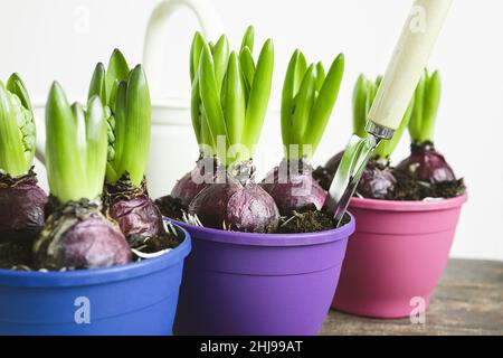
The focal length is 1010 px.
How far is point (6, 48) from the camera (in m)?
1.22
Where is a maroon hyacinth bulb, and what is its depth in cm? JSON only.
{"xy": [83, 245], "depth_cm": 62.1}
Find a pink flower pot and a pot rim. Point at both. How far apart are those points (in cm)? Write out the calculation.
Pink flower pot: at (396, 255), depth ≈ 87.0 cm
Pot rim: at (269, 237), depth ≈ 71.3 cm
Offset across the image ≈ 11.4 cm
Depth offset = 87.0 − 71.3 = 15.7 cm
Straight-line distance = √(offset across the image² + depth offset²) = √(11.4² + 15.7²) = 19.4 cm
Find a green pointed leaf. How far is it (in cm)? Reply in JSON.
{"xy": [135, 128], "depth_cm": 68.5}
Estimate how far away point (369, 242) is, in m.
0.87
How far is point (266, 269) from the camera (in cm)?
72.4
